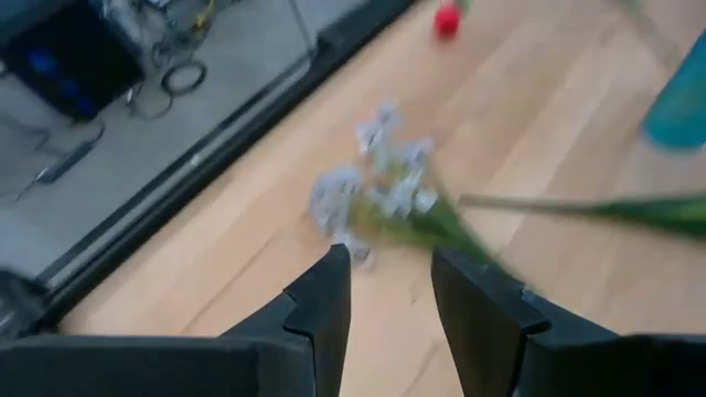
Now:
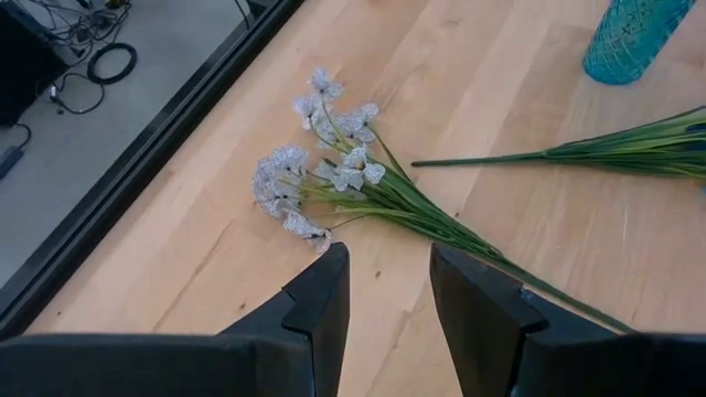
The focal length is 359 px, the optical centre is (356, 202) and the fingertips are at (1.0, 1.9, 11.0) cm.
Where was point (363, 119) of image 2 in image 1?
[419, 151]
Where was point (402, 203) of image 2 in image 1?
[446, 233]
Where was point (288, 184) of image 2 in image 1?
[340, 202]
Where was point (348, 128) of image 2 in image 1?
[403, 157]
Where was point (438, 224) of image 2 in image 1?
[480, 258]
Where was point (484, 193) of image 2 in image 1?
[529, 237]
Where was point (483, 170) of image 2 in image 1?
[531, 214]
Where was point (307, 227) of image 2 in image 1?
[351, 244]
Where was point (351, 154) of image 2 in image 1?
[403, 182]
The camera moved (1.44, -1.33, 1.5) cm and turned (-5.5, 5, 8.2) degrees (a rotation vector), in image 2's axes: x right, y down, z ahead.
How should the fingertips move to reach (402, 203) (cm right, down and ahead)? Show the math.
Same point in image 1: (446, 233)
Lens distortion: small
Corrected for the turn = (446, 233) rotated by (5.5, -5, -8.2) degrees = (414, 188)
Disparity in y = 188 − 203 = -15 px
Pixels from centre = 188 − 202 = -14 px
Depth = (focal length × move down − pixels from centre × move ahead) ÷ disparity = (359 × (-1.33) − (-14) × 1.5) ÷ (-15) = (-477.47 − (-21)) ÷ (-15) = -456.47 ÷ (-15) = 30.4 cm
Right of the camera = (x − centre x) × depth ÷ focal length = (402 − 356) × 30.4 ÷ 359 = 3.9 cm
Down from the camera = (y − centre y) × depth ÷ focal length = (203 − 202) × 30.4 ÷ 359 = 0.1 cm
From the fingertips = (right, down, depth) − fingertips = (3.9, 0.1, 30.4) − (1.0, 1.9, 11.0) = (2.9, -1.8, 19.4) cm
Would closing now pinch that exact spot? no
